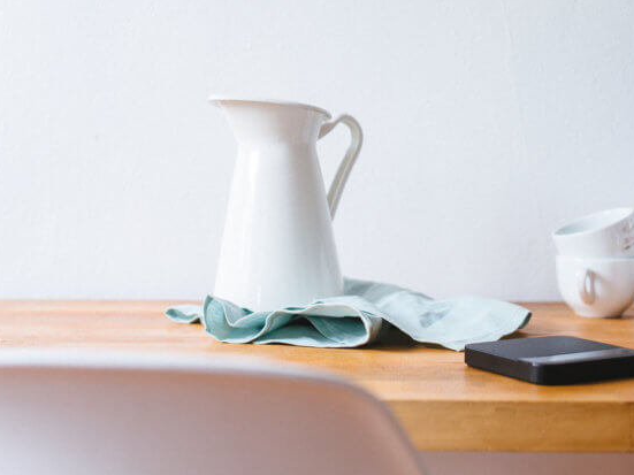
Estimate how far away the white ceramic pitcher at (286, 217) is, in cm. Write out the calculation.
Edge pixels: (276, 100), (276, 310)
True size ≈ 20.7 cm
Size in pixels = 310 - 100 = 210 px
Focal length ≈ 920 px
Distance = focal length · true size / size in pixels = 920 · 20.7 / 210 = 90.7 cm
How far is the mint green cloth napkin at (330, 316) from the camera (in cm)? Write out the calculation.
Edge pixels: (166, 309), (531, 316)
True size ≈ 33.6 cm
Size in pixels = √((531 - 166)² + (316 - 309)²) = 365 px
Distance = focal length · true size / size in pixels = 920 · 33.6 / 365 = 84.7 cm
